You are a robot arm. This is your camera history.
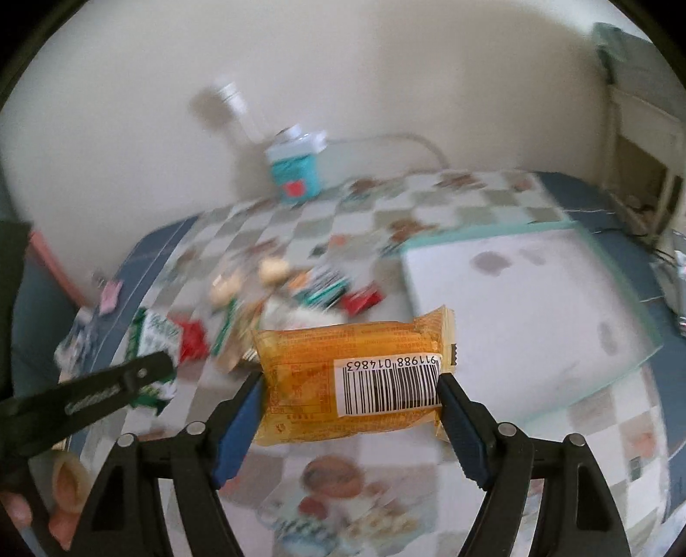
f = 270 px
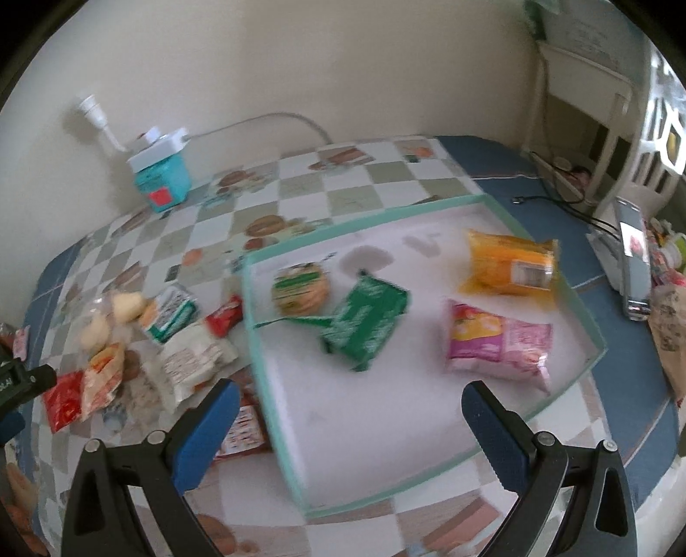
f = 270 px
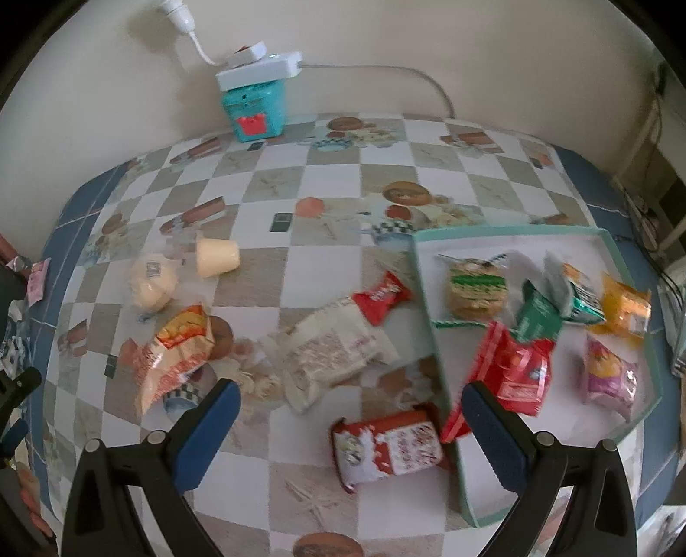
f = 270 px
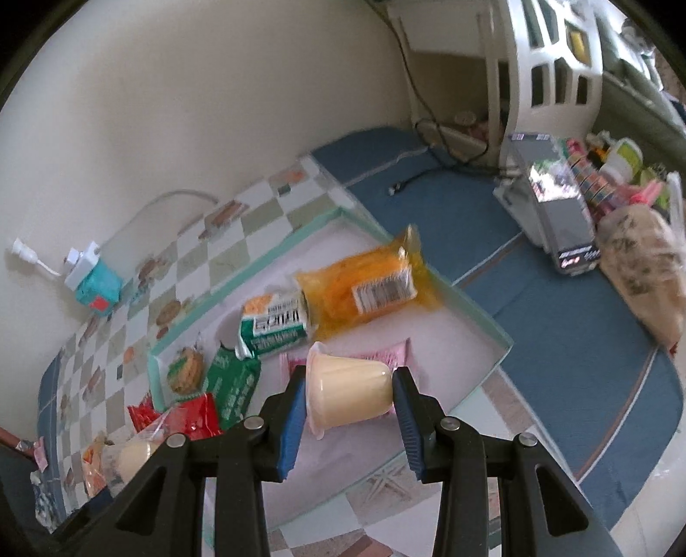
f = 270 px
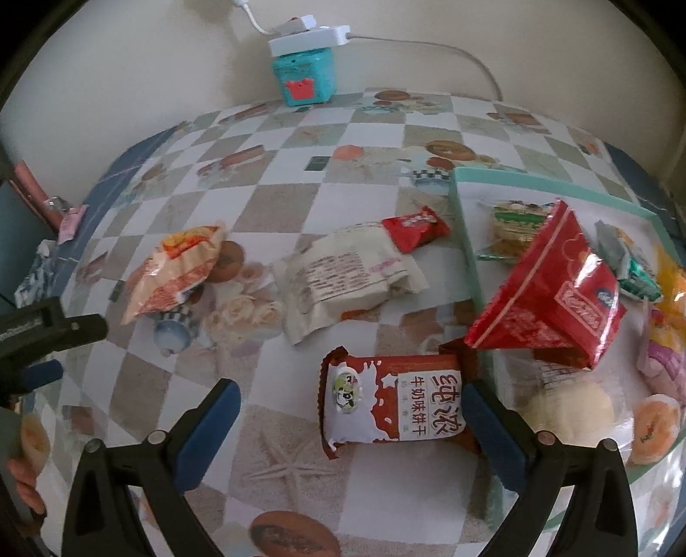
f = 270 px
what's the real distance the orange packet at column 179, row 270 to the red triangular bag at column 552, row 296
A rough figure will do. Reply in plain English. The direct distance between the orange packet at column 179, row 270 and the red triangular bag at column 552, row 296 works out to 22 cm.
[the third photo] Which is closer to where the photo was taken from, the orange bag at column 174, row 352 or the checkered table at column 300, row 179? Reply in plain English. Of the two, the orange bag at column 174, row 352 and the checkered table at column 300, row 179, the one nearest the camera is the orange bag.
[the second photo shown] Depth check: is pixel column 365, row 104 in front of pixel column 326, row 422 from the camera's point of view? no
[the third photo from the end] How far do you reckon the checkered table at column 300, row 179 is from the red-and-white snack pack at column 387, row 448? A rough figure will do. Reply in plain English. Measured in 3D, the distance from the checkered table at column 300, row 179 to the red-and-white snack pack at column 387, row 448 is 28 cm.
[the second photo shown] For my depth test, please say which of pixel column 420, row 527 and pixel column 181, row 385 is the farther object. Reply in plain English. Comparing pixel column 181, row 385 and pixel column 420, row 527, the more distant object is pixel column 181, row 385.
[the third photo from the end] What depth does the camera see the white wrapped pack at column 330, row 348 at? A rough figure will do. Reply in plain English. The white wrapped pack at column 330, row 348 is at a depth of 18 cm.
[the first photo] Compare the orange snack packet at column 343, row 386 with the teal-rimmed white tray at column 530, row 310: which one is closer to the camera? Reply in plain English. Of the orange snack packet at column 343, row 386 and the teal-rimmed white tray at column 530, row 310, the lower depth value goes to the orange snack packet.
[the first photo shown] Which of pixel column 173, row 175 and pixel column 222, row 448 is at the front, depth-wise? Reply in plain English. Of pixel column 222, row 448 and pixel column 173, row 175, the one nearer the lens is pixel column 222, row 448.
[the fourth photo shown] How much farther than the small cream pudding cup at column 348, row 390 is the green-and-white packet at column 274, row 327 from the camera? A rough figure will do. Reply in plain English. The depth of the green-and-white packet at column 274, row 327 minus the depth of the small cream pudding cup at column 348, row 390 comes out to 11 cm.
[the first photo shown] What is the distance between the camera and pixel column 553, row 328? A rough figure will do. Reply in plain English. The camera depth at pixel column 553, row 328 is 22 cm.
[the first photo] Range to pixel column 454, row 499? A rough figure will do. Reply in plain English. Measured from the camera, pixel column 454, row 499 is 14 cm away.
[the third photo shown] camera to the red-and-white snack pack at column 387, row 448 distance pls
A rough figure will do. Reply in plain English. The camera depth at the red-and-white snack pack at column 387, row 448 is 14 cm.
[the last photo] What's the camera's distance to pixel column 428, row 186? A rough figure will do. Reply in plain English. Pixel column 428, row 186 is at a depth of 21 cm.
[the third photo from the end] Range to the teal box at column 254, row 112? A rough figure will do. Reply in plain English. The estimated depth of the teal box at column 254, row 112 from the camera is 30 cm.
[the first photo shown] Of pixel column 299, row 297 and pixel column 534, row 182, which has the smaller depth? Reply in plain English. From the camera's viewpoint, the closer of pixel column 299, row 297 and pixel column 534, row 182 is pixel column 299, row 297.
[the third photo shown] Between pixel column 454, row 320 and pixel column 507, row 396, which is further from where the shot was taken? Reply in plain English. Of pixel column 507, row 396 and pixel column 454, row 320, the one sitting further away is pixel column 454, row 320.
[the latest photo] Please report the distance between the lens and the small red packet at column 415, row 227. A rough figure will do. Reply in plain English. The z-distance from the camera to the small red packet at column 415, row 227 is 17 cm.
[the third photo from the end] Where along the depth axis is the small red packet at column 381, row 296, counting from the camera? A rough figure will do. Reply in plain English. The distance from the camera to the small red packet at column 381, row 296 comes out to 20 cm.
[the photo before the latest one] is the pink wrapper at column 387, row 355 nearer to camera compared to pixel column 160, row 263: yes
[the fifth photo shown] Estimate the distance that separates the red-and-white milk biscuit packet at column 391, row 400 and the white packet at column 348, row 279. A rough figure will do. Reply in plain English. Between the red-and-white milk biscuit packet at column 391, row 400 and the white packet at column 348, row 279, the distance is 7 cm.
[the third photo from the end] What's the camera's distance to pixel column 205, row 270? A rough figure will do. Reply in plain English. The camera sees pixel column 205, row 270 at a depth of 21 cm.
